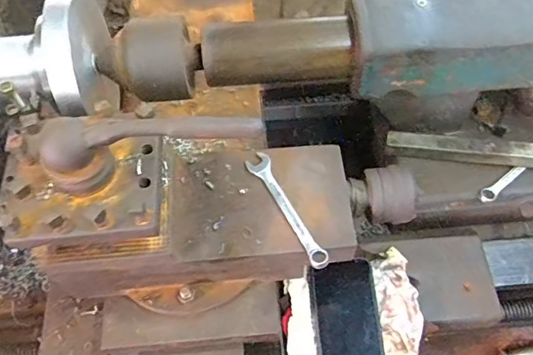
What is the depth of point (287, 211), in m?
0.54
